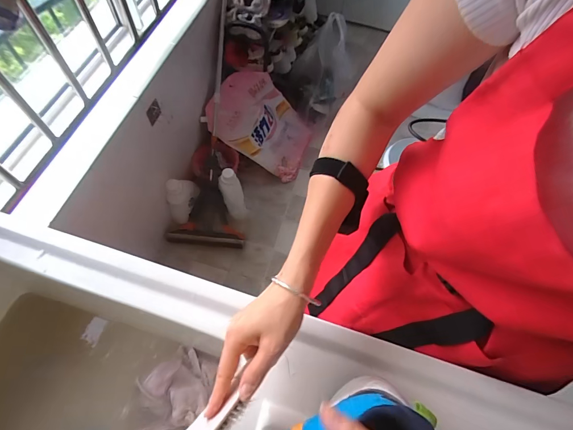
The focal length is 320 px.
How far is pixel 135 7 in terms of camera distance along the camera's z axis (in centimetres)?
89.8

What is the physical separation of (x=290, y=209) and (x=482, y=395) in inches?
48.65

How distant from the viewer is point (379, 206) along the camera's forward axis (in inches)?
17.76

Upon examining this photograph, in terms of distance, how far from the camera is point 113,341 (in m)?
0.51

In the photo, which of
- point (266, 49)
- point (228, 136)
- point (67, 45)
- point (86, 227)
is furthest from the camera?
point (228, 136)

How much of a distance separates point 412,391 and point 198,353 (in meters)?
0.32

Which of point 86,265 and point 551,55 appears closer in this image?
point 551,55

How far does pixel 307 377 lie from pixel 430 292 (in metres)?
0.18

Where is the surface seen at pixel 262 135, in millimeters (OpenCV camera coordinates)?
(-125, -389, 1531)

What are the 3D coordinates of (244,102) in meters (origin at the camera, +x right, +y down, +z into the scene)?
(-0.197, -0.515, 1.421)

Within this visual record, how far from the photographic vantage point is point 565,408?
15.83 inches

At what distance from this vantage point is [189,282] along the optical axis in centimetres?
41.5

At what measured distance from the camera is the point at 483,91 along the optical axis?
0.23m

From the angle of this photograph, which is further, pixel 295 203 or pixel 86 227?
pixel 295 203

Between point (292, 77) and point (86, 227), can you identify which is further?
point (292, 77)

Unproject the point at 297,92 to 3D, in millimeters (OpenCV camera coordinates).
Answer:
(49, -618, 1578)

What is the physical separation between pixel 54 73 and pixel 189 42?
1.957 feet

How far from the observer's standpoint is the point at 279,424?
1.168 feet

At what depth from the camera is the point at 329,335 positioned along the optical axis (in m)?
0.41

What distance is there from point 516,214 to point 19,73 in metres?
0.95

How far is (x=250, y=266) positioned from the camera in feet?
4.88

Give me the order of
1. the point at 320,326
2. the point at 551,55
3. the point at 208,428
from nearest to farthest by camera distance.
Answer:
the point at 551,55
the point at 208,428
the point at 320,326

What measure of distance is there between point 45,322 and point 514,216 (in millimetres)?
620
